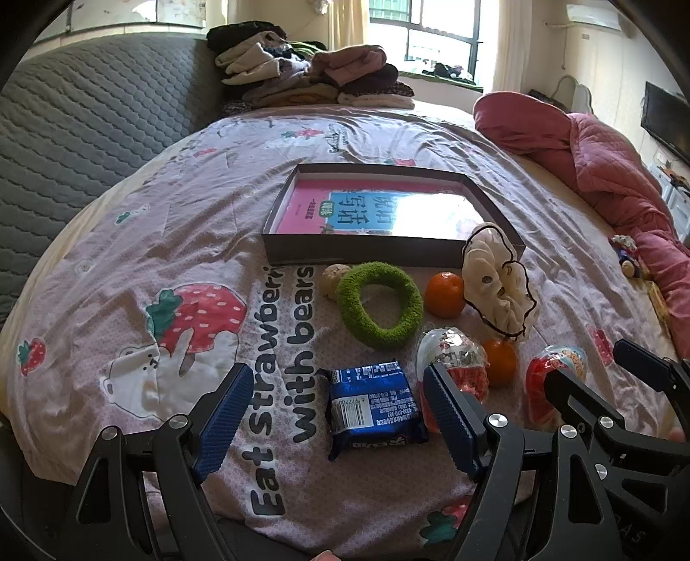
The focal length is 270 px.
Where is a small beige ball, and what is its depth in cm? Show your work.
Position in the image: (334, 278)
Edge pixels: (324, 295), (339, 264)
Span in pixels = √((339 − 324)² + (295 − 264)²) = 34 px
Real span ≈ 3.0 cm
Depth = focal length × real span ÷ span in pixels = 270 × 3.0 ÷ 34 = 23.8 cm
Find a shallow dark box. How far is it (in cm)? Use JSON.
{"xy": [388, 255], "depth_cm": 26.9}
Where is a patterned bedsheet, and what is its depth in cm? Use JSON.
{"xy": [173, 242], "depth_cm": 30.4}
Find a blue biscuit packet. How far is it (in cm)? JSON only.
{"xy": [373, 406], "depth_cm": 15.6}
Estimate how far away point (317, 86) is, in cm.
102.3
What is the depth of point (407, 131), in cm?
64.5
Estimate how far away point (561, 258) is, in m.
0.287
